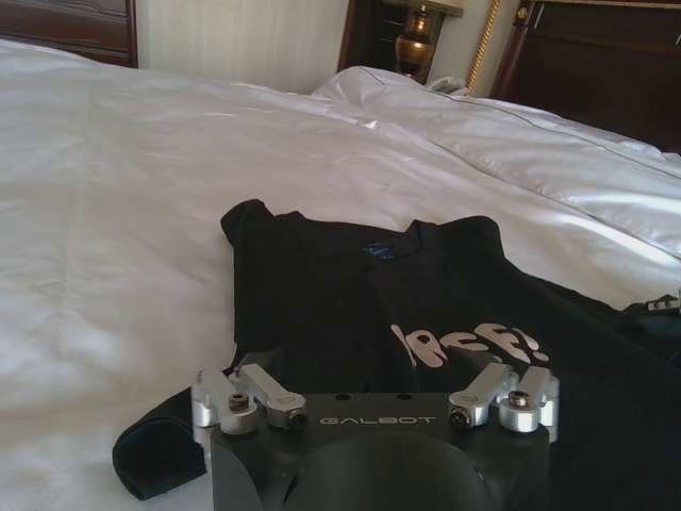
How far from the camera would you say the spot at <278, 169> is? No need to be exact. 2 feet
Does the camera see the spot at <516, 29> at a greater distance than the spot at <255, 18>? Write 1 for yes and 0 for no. 0
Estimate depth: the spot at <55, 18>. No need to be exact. 7 feet
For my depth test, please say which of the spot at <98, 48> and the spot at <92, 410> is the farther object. the spot at <98, 48>
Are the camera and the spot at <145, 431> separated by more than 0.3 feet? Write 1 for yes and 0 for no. 1
